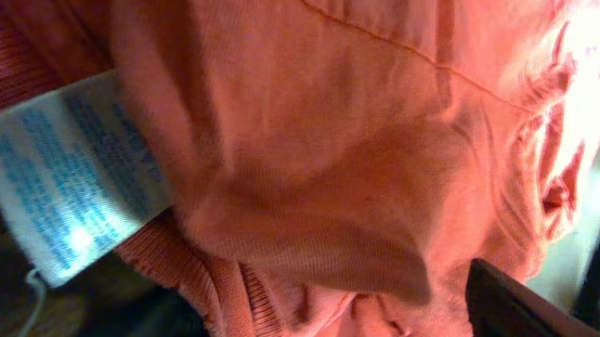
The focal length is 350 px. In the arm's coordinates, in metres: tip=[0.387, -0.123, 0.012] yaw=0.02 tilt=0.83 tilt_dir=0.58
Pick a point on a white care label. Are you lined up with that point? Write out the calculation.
White care label: at (80, 188)
Going straight down, the gripper lands at: (337, 279)
Offset right in the picture ≈ -0.053 m
Offset up in the picture ≈ 0.028 m
Picture right, in the arm's axes = (cos(yaw), sin(yaw)) = (cos(0.02), sin(0.02)) = (1.000, 0.020)
Picture up, in the arm's axes = (-sin(yaw), cos(yaw)) = (-0.020, 1.000)
Move = offset right × picture right + offset up × picture up = -0.053 × (1.000, 0.020) + 0.028 × (-0.020, 1.000) = (-0.054, 0.027) m
New position = tip + move = (0.387, -0.123) + (-0.054, 0.027) = (0.333, -0.096) m
Distance to move = √((-0.054)² + 0.027²) = 0.060 m
Lined up (within 0.02 m)? 0.060 ≥ 0.02, so no
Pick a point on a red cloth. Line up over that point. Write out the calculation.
Red cloth: at (374, 100)
Going straight down, the gripper lands at: (337, 279)
Offset right in the picture ≈ 0.022 m
Offset up in the picture ≈ 0.051 m
Picture right, in the arm's axes = (cos(yaw), sin(yaw)) = (cos(0.02), sin(0.02)) = (1.000, 0.020)
Picture up, in the arm's axes = (-sin(yaw), cos(yaw)) = (-0.020, 1.000)
Move = offset right × picture right + offset up × picture up = 0.022 × (1.000, 0.020) + 0.051 × (-0.020, 1.000) = (0.021, 0.051) m
New position = tip + move = (0.387, -0.123) + (0.021, 0.051) = (0.408, -0.072) m
Distance to move = √(0.021² + 0.051²) = 0.055 m
Already lined up (within 0.02 m)? 0.055 ≥ 0.02, so no
